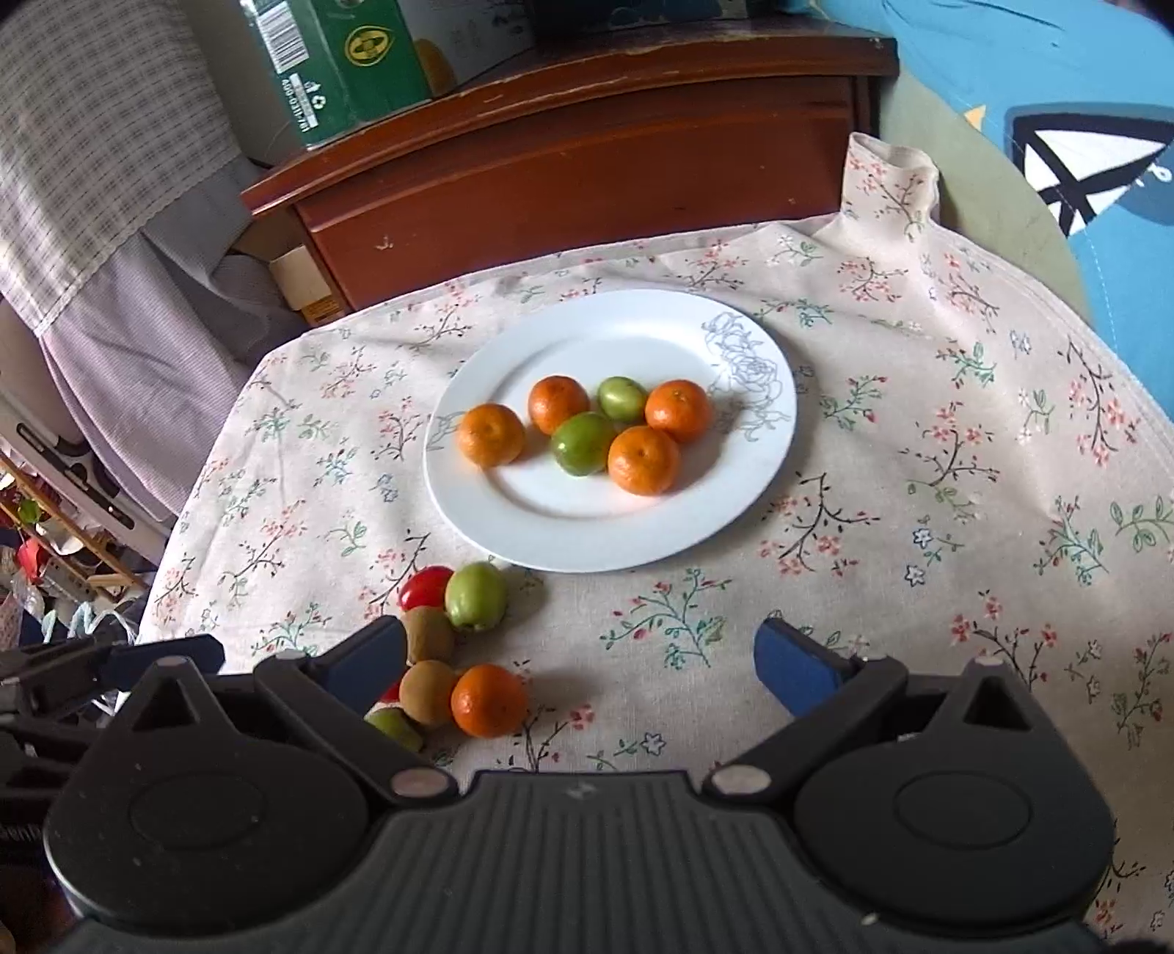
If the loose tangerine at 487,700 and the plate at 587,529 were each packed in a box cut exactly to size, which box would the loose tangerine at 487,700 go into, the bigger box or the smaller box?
the smaller box
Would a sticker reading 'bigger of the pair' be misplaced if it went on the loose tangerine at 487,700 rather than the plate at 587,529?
yes
